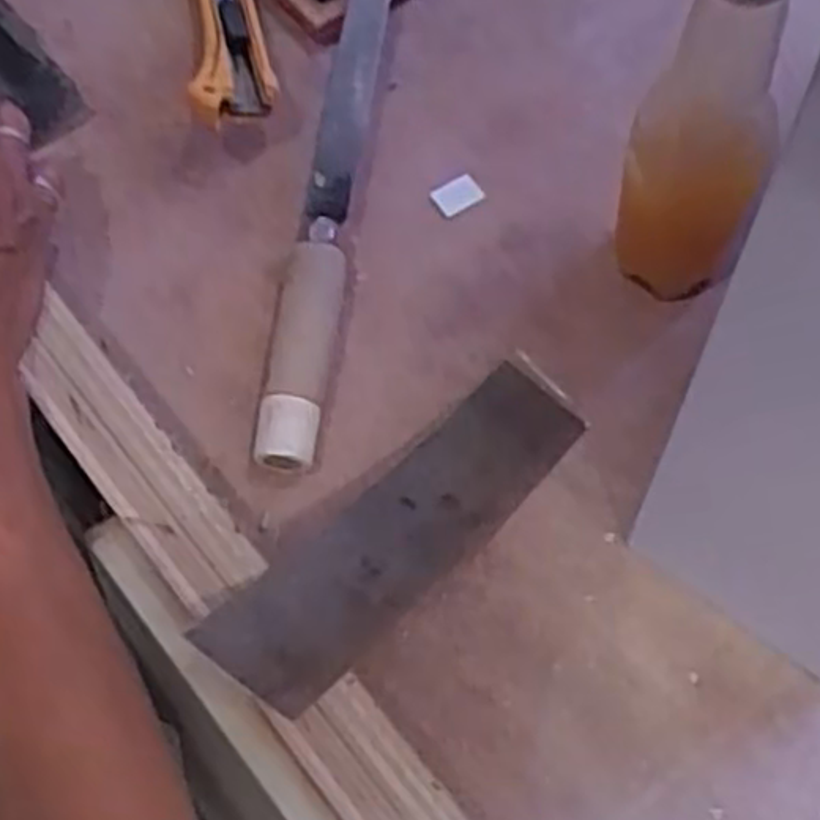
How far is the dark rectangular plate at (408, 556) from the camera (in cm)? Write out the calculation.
Edge pixels: (235, 680), (555, 386)
Physical size ~ 18.1 cm
Size in the image = sqrt((555 - 235)**2 + (680 - 386)**2) = 435 px
Focal length ~ 1080 px
Distance = focal length * physical size / size in the image = 1080 * 18.1 / 435 = 44.9 cm
